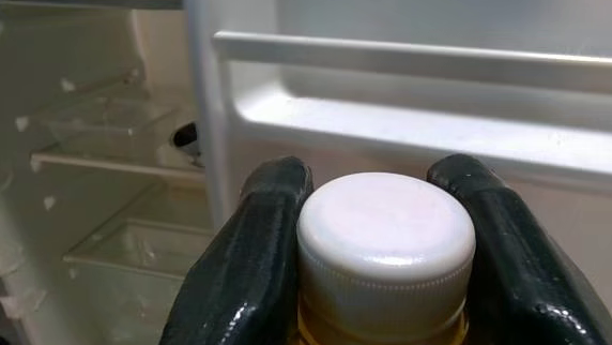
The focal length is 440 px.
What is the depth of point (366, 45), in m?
0.196
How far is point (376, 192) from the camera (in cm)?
7.6
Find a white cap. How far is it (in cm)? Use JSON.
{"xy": [386, 240], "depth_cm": 6.5}
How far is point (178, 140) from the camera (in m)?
0.585
